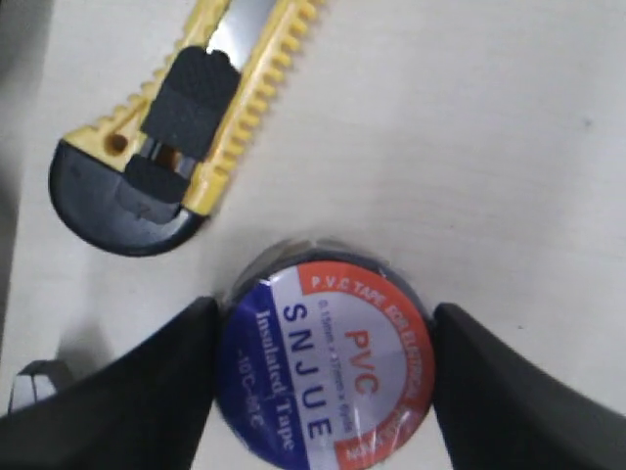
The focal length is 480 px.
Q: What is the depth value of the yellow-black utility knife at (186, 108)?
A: 103 mm
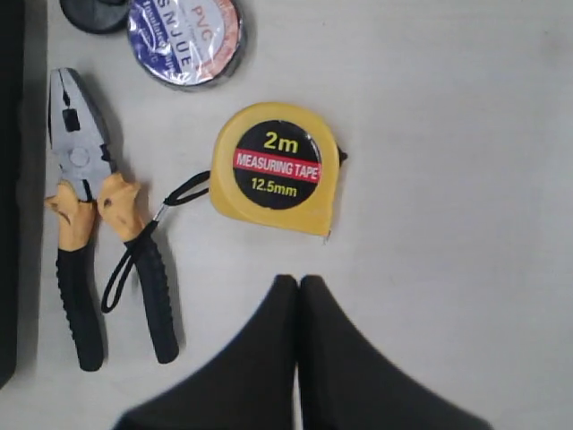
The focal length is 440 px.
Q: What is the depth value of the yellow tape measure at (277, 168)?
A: 198 mm
